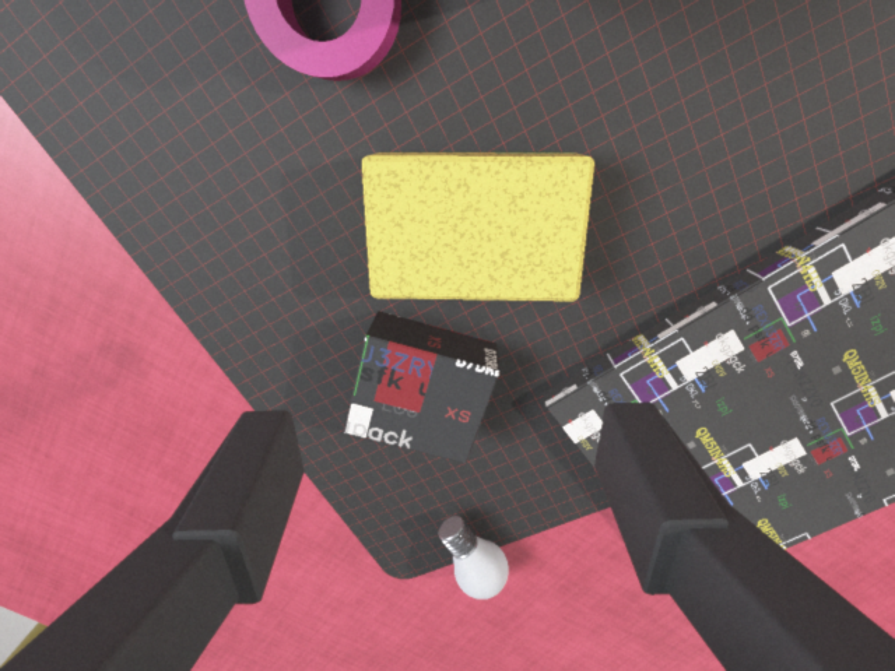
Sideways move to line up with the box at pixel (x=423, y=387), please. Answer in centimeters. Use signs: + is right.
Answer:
-1.0
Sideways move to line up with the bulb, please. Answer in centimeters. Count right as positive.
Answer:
1.6
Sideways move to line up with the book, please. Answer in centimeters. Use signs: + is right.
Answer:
15.8
